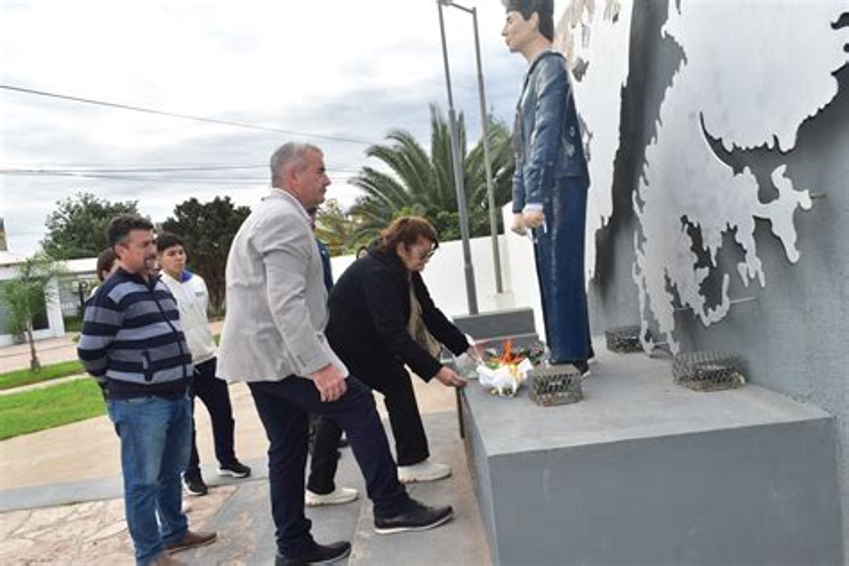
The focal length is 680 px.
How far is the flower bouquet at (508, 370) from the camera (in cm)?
295.1
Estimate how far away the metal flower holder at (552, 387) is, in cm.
264.3
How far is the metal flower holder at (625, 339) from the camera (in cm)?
375.3
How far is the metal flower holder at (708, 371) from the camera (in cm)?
259.4
